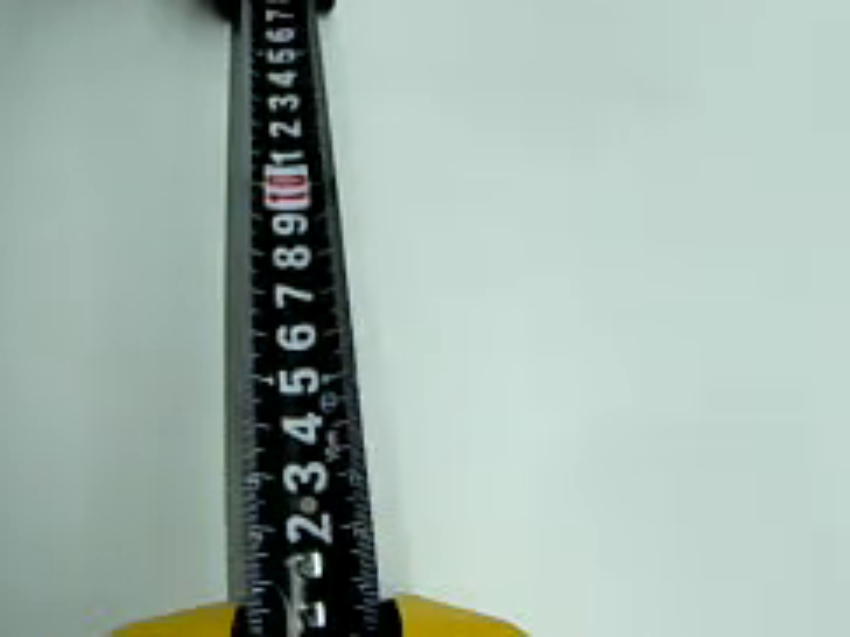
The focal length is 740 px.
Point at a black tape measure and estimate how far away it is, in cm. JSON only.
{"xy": [302, 477], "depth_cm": 13.4}
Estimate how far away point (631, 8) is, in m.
0.244
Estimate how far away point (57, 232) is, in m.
0.186
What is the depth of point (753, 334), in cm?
16.6
